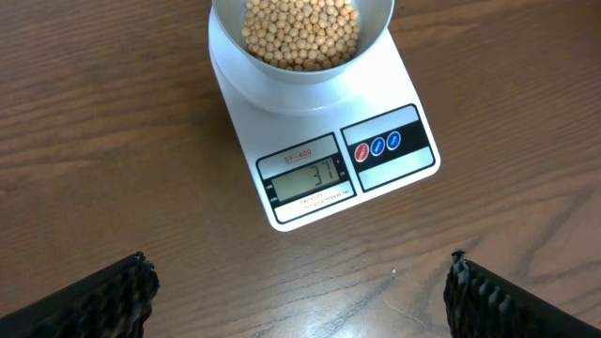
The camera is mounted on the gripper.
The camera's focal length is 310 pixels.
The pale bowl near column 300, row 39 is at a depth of 22 cm.
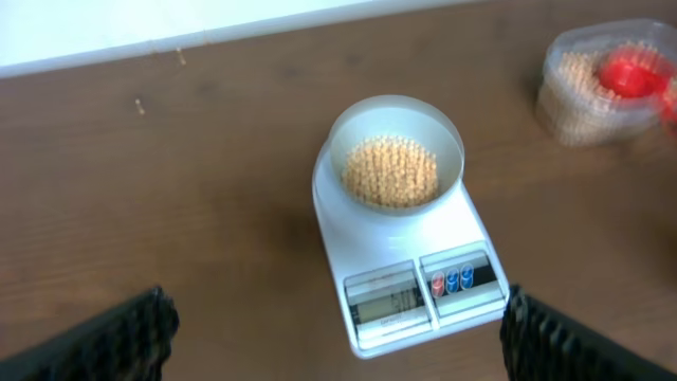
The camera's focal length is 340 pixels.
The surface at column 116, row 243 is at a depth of 35 cm.
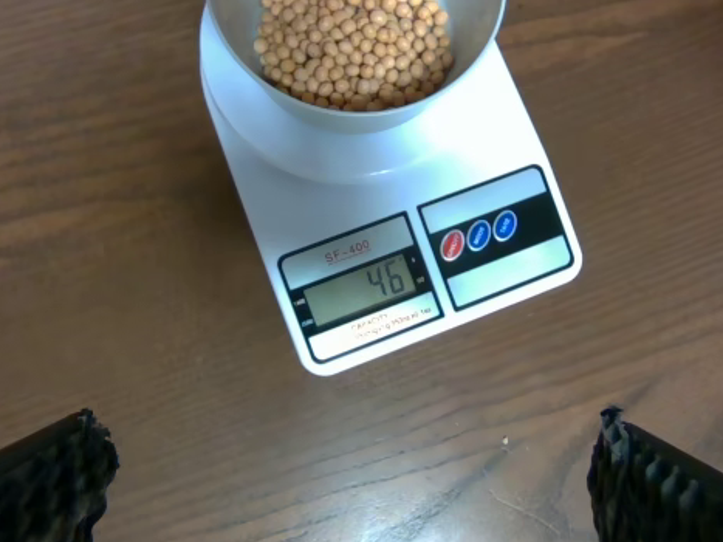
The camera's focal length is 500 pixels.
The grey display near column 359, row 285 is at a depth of 25 cm.
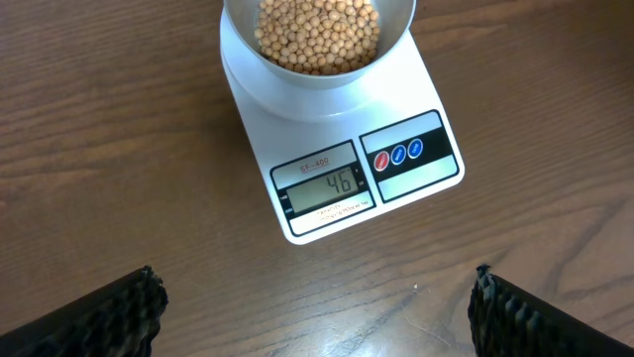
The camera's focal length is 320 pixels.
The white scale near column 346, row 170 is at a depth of 25 cm.
